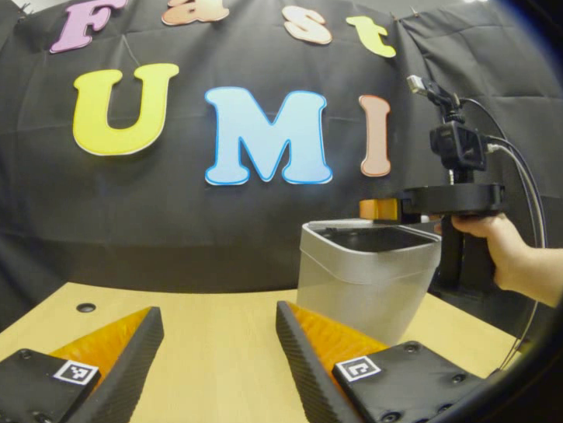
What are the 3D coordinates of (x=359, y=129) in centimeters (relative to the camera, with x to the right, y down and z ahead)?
(31.4, -33.8, 86.9)

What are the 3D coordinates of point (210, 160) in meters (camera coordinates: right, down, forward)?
(-0.205, -0.170, 0.689)

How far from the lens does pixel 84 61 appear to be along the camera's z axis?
477 millimetres

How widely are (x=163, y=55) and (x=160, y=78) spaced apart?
108 millimetres

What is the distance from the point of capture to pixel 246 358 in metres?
0.43

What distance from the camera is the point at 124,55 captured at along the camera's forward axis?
1.745ft

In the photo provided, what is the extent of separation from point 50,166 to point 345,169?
98.6 cm

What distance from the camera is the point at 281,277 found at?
2.714 ft

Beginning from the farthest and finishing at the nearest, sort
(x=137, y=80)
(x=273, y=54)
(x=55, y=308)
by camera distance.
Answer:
(x=273, y=54) → (x=137, y=80) → (x=55, y=308)

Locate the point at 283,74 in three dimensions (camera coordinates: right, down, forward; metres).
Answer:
(0.039, -0.528, 0.740)

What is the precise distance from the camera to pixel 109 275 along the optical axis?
2.009 ft

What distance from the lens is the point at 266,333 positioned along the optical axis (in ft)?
1.77

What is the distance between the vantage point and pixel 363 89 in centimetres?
86.8

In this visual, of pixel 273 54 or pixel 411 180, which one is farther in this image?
pixel 411 180

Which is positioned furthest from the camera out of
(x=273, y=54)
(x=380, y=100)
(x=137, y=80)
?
(x=380, y=100)

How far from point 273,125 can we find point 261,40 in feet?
1.27

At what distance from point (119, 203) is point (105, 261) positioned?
0.22m

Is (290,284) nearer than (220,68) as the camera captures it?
No

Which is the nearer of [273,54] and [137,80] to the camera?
[137,80]

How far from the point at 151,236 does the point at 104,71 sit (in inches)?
24.75

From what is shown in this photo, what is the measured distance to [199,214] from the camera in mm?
698

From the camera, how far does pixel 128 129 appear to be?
0.58 meters

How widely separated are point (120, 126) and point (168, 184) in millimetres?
253
